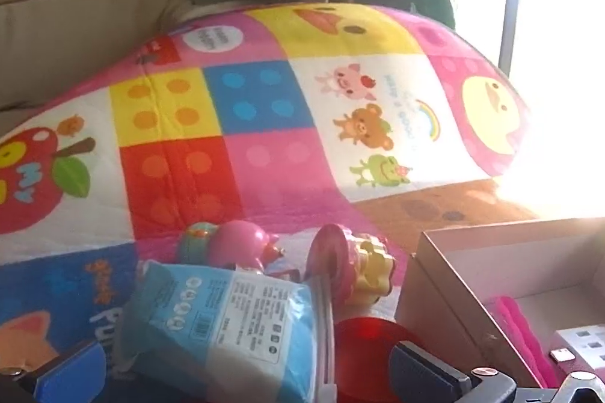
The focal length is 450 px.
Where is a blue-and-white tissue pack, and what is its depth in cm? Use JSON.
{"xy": [225, 338], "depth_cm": 20.9}
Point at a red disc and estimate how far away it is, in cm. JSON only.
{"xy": [370, 362], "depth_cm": 23.6}
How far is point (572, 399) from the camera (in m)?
0.074
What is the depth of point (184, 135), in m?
0.414
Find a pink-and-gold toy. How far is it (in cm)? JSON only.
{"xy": [358, 267], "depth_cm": 26.0}
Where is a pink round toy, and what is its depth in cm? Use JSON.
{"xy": [237, 244], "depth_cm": 30.1}
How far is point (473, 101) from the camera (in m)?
0.529
